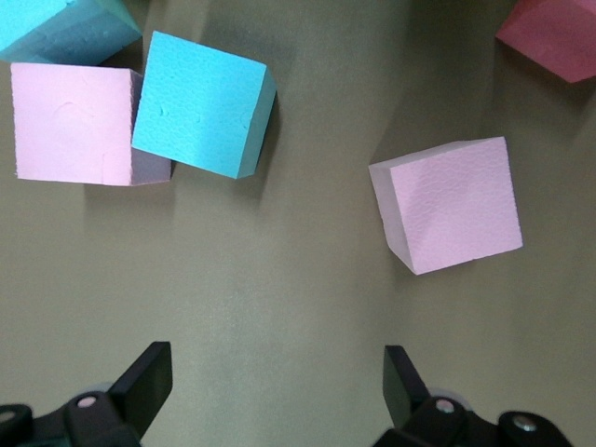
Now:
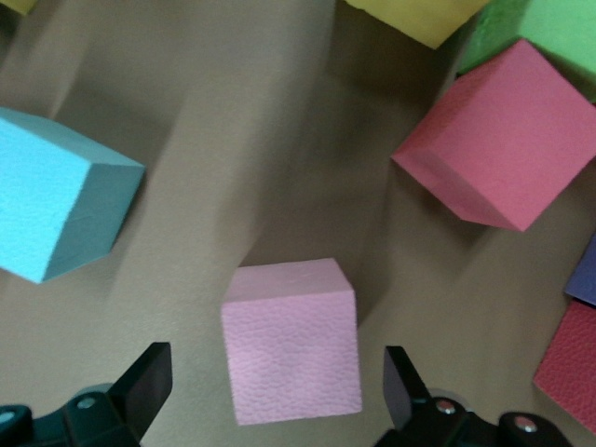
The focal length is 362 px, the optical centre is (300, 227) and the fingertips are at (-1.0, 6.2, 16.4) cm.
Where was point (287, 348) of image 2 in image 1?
[451, 197]
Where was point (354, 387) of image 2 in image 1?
[513, 224]
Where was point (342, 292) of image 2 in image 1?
[495, 139]
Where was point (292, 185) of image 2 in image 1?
[407, 81]
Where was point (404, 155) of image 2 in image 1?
[514, 26]
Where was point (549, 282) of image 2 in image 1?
out of view
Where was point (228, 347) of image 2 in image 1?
[401, 205]
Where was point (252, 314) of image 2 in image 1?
[419, 171]
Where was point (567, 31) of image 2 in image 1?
out of view
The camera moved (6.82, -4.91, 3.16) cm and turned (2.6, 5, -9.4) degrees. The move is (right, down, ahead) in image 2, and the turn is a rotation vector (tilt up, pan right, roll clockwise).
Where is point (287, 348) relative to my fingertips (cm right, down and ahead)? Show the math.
Match in image 1: (451, 197)
Lens distortion: small
With the camera's turn undone = (451, 197) rotated by (-2.6, -5, 9.4) degrees = (417, 236)
Shift in x = 417 − 287 = 130 px
Pixels from centre = 417 − 300 = 117 px
Depth = (focal length × move right − pixels from centre × move ahead) ÷ shift = (362 × 6.82 − 117 × 3.16) ÷ 130 = (2468.84 − 369.72) ÷ 130 = 2099.12 ÷ 130 = 16.1 cm
Right of the camera = (x − centre x) × depth ÷ focal length = (287 − 300) × 16.1 ÷ 362 = -0.6 cm
Down from the camera = (y − centre y) × depth ÷ focal length = (348 − 227) × 16.1 ÷ 362 = 5.4 cm
From the fingertips = (right, down, depth) − fingertips = (-0.6, 5.4, 16.1) − (-1.0, 6.2, 16.4) = (0.4, -0.8, -0.3) cm
Would closing now pinch that exact spot? yes
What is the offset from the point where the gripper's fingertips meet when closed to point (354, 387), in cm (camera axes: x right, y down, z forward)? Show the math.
Match in image 1: (513, 224)
Lens distortion: small
With the camera's turn undone = (513, 224) rotated by (-2.6, -5, 9.4) degrees = (470, 271)
Shift in x = 470 − 354 = 116 px
Pixels from centre = 470 − 300 = 170 px
Depth = (focal length × move right − pixels from centre × move ahead) ÷ shift = (362 × 6.82 − 170 × 3.16) ÷ 116 = (2468.84 − 537.2) ÷ 116 = 1931.64 ÷ 116 = 16.7 cm
Right of the camera = (x − centre x) × depth ÷ focal length = (354 − 300) × 16.7 ÷ 362 = 2.5 cm
Down from the camera = (y − centre y) × depth ÷ focal length = (387 − 227) × 16.7 ÷ 362 = 7.4 cm
From the fingertips = (right, down, depth) − fingertips = (2.5, 7.4, 16.7) − (-1.0, 6.2, 16.4) = (3.5, 1.2, 0.3) cm
Would closing now pinch that exact spot? maybe
